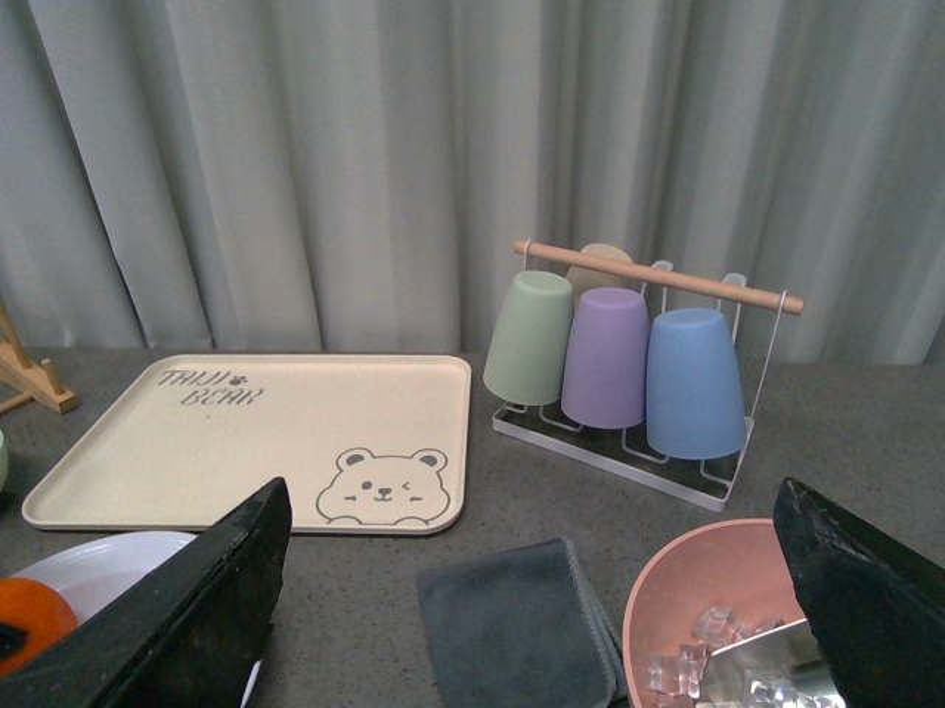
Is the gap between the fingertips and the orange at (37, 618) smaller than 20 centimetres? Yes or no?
No.
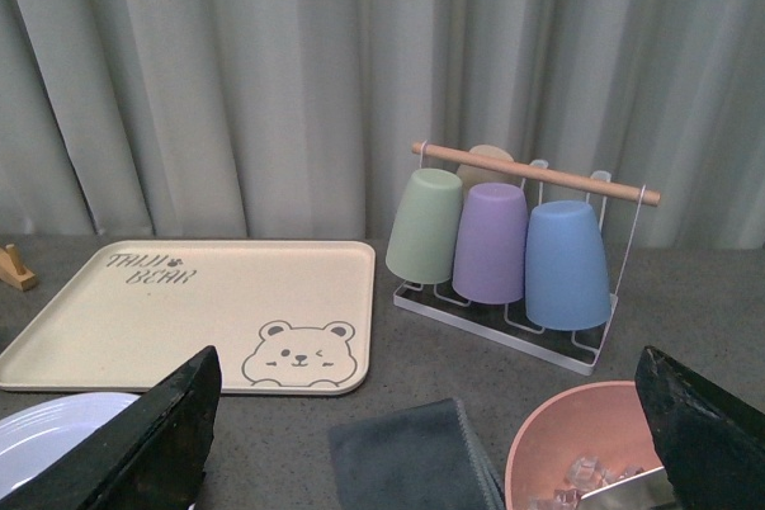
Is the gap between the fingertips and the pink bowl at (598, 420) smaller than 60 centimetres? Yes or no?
Yes.
